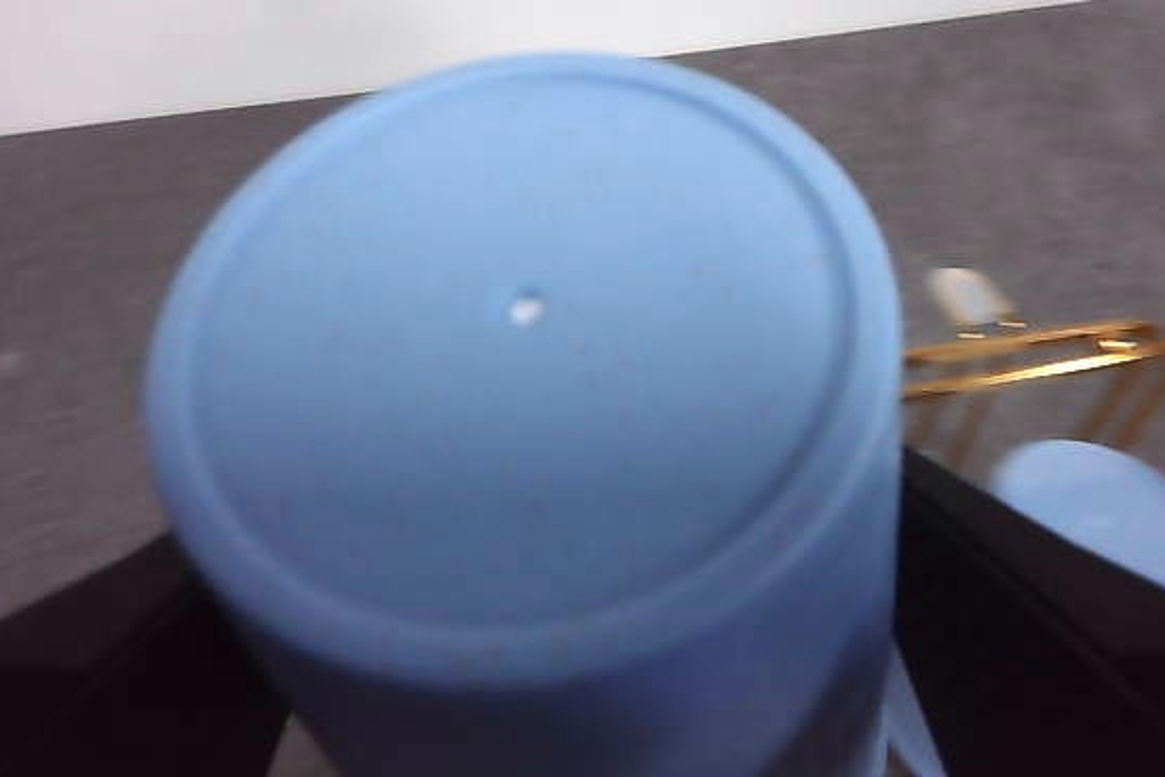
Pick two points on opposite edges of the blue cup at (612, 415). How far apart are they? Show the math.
Actual span ≈ 5.9 cm
Edges: (148, 415), (898, 415)
Apparent span = 898 − 148 = 750 px
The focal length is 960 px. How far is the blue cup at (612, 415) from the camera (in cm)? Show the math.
Depth = focal length × actual span ÷ apparent span = 960 × 5.9 ÷ 750 = 7.6 cm
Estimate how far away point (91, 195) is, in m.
0.58
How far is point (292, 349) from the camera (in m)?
0.08
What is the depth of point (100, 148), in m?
0.61
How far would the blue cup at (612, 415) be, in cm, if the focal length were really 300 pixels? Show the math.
Depth = focal length × actual span ÷ apparent span = 300 × 5.9 ÷ 750 = 2.4 cm
